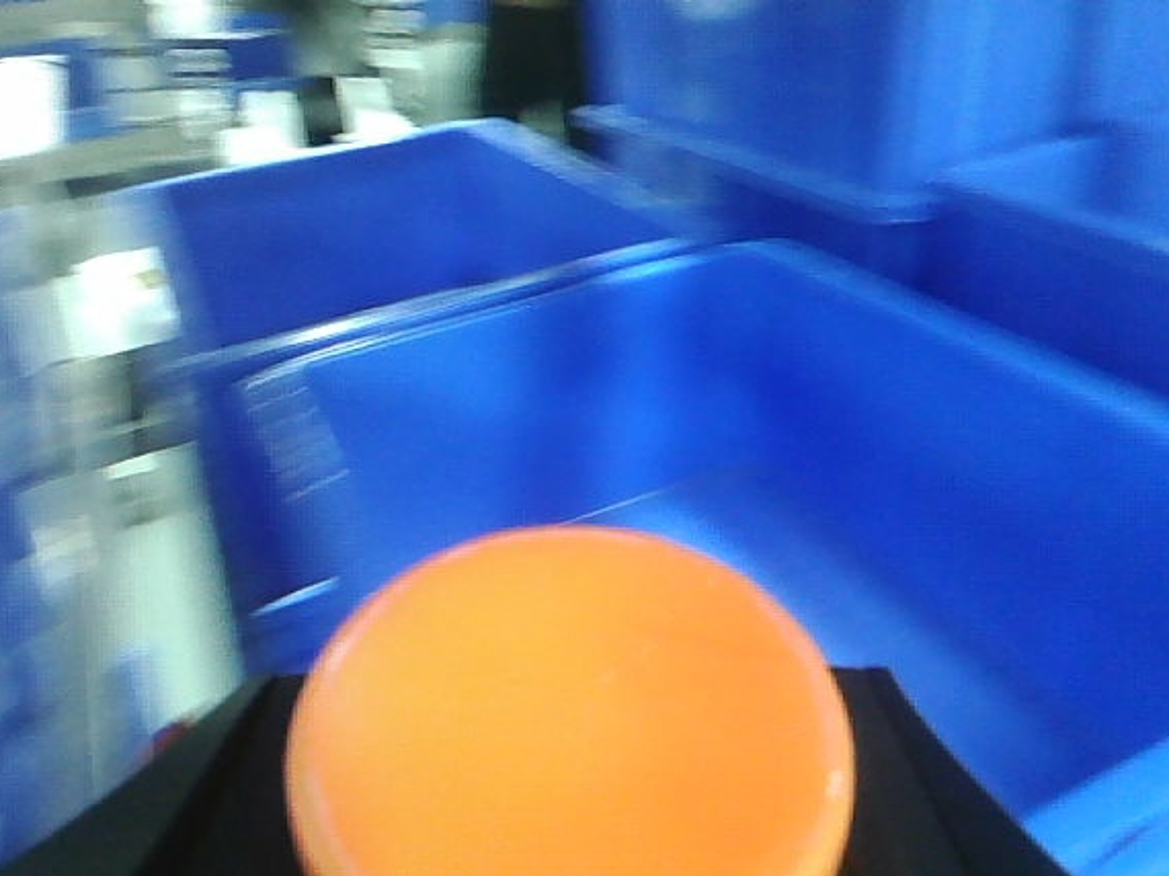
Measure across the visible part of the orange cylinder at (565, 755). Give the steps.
Physical span ≈ 4.7 cm
Endpoints: (286, 755), (854, 755)
Apparent span = 854 - 286 = 568 px
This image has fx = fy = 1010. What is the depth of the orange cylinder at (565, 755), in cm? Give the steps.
Distance from the camera = focal length × physical span / apparent span = 1010 × 4.7 / 568 = 8.4 cm
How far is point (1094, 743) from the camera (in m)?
0.438
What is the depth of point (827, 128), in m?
0.677
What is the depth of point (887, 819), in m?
0.082
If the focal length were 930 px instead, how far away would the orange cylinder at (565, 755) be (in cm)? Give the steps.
Distance from the camera = focal length × physical span / apparent span = 930 × 4.7 / 568 = 7.7 cm
